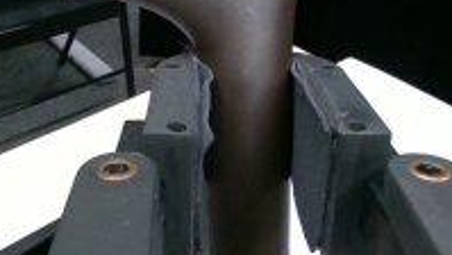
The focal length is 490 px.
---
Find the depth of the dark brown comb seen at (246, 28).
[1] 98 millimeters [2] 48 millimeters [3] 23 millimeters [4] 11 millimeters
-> [1]
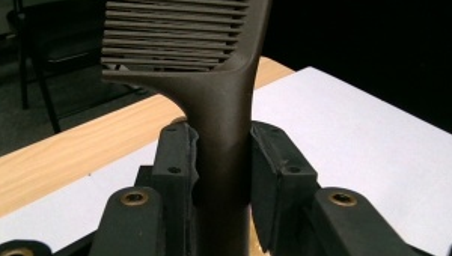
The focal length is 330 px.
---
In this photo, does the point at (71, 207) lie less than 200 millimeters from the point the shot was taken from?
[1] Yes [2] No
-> [2]
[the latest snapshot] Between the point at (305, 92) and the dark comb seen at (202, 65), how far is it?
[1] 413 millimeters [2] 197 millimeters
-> [1]
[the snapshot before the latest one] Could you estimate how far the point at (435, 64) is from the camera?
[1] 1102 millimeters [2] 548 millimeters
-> [1]
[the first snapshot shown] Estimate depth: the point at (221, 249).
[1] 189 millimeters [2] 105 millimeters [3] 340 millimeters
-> [2]
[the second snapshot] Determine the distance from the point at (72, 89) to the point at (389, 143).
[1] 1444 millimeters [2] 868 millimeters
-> [1]
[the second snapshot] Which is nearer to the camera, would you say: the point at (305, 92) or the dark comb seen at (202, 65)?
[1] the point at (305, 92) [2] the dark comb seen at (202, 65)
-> [2]
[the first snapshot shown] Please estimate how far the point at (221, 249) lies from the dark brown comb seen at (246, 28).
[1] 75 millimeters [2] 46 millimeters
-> [2]
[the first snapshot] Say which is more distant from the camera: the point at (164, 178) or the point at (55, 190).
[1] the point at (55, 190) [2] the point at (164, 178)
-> [1]
